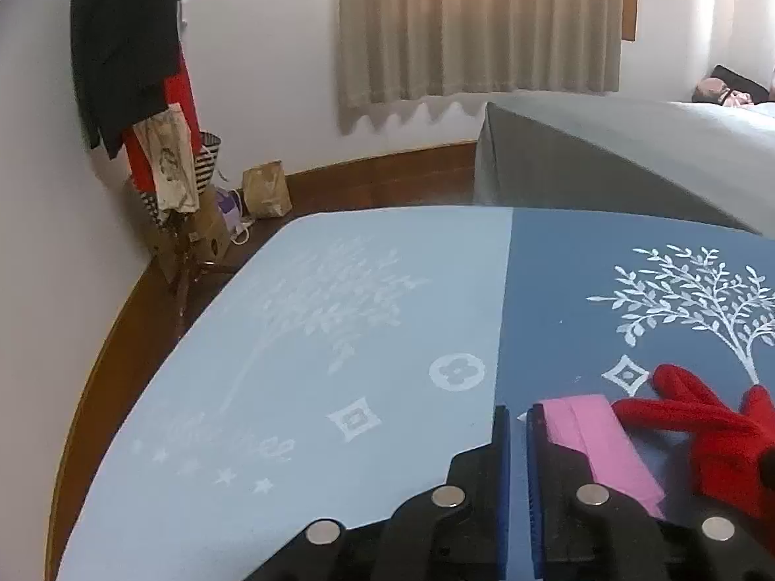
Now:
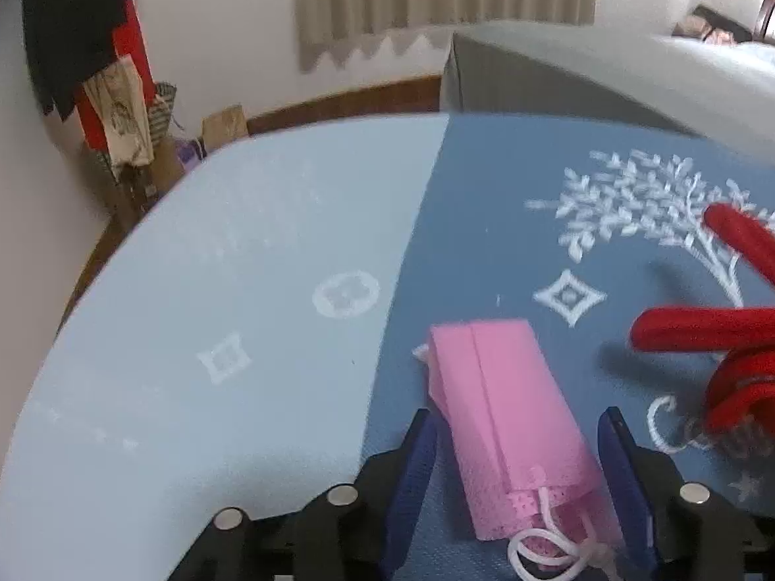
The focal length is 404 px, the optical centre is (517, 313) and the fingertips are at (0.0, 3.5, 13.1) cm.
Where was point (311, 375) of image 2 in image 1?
[439, 434]
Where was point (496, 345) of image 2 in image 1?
[587, 414]
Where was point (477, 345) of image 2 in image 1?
[575, 415]
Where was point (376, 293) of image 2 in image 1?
[483, 371]
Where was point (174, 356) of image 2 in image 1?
[307, 416]
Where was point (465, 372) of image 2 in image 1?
[569, 435]
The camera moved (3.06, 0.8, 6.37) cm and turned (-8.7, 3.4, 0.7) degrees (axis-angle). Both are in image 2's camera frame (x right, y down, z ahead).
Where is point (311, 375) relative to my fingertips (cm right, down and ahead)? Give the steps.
In image 1: (439, 434)
Lens distortion: too large to triangulate
Depth ≈ 14.9 cm
Right of the camera ≈ -8.4 cm
Down from the camera ≈ 2.5 cm
Offset = (right, down, depth) - fingertips = (-8.4, 2.5, 14.9) - (0.0, 3.5, 13.1) = (-8.4, -1.0, 1.8) cm
Is that point where the fingertips would close? no
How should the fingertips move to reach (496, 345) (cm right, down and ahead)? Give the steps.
In image 1: (587, 414)
Lens distortion: small
Corrected for the turn = (587, 414) rotated by (8.7, -3.4, -0.7) degrees = (562, 349)
Shift in x = 562 - 496 = 66 px
Pixels from centre = 562 - 517 = 45 px
Depth = (focal length × move right - pixels from centre × move ahead) / shift = (404 × 3.06 - 45 × 6.37) / 66 = (1236.24 - 286.65) / 66 = 949.59 / 66 = 14.4 cm
Right of the camera = (x - centre x) × depth / focal length = (496 - 517) × 14.4 / 404 = -0.7 cm
Down from the camera = (y - centre y) × depth / focal length = (345 - 313) × 14.4 / 404 = 1.1 cm
Offset = (right, down, depth) - fingertips = (-0.7, 1.1, 14.4) - (0.0, 3.5, 13.1) = (-0.7, -2.4, 1.3) cm
Is that point where the fingertips would close? no
